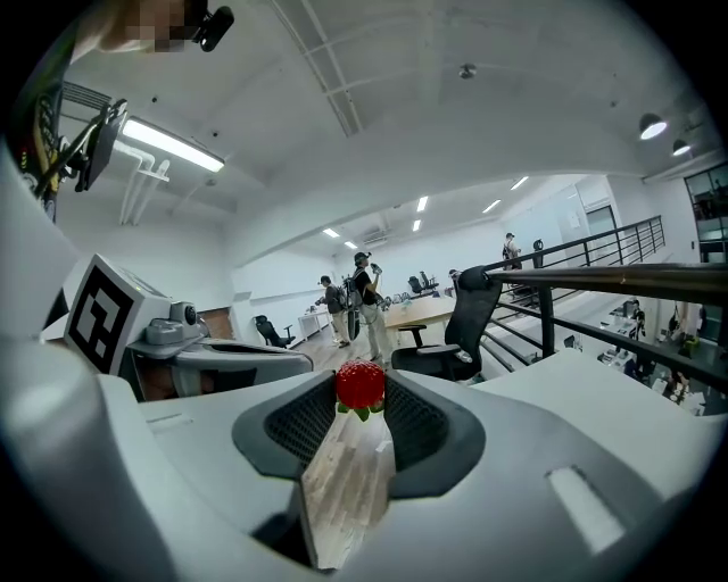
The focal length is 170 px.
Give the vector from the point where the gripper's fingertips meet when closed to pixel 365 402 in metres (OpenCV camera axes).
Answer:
(0.008, 0.017, -0.014)

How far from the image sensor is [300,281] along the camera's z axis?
4.991 meters

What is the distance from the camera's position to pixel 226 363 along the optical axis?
3.65 inches

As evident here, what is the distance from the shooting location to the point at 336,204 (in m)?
2.278

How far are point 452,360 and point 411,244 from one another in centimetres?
481.1

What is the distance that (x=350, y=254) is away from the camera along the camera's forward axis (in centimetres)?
552.7

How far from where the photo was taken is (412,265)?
547.6cm

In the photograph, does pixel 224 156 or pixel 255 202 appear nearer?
pixel 224 156

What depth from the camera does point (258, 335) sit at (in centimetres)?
316.4

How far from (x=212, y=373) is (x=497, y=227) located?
6830mm

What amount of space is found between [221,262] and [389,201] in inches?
123.18

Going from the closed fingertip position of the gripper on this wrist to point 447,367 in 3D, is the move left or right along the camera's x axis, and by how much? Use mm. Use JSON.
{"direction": "right", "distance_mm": 477}

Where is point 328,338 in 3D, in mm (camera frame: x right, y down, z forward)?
(-977, 1367, 4504)

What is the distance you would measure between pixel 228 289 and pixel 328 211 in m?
2.355

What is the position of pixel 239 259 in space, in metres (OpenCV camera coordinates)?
(-2.292, -0.520, 2.733)

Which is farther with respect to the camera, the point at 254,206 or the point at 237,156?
the point at 254,206

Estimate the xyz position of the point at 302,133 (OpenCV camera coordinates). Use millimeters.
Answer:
(-866, -2157, 1836)

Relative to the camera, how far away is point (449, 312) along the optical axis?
140.7 centimetres

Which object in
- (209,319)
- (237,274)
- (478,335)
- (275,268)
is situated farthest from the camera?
(275,268)

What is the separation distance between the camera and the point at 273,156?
6.781 ft

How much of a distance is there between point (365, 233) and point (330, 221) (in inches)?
127.09

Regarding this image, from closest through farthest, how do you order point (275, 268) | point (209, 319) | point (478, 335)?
point (478, 335) < point (209, 319) < point (275, 268)

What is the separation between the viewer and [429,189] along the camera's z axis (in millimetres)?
2039

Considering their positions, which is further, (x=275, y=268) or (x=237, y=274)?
(x=275, y=268)

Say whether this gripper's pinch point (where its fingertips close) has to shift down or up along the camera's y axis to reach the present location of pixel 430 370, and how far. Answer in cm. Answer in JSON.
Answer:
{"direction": "down", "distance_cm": 45.4}

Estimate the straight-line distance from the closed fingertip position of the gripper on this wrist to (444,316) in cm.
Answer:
150.4

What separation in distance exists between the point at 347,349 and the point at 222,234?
3413mm
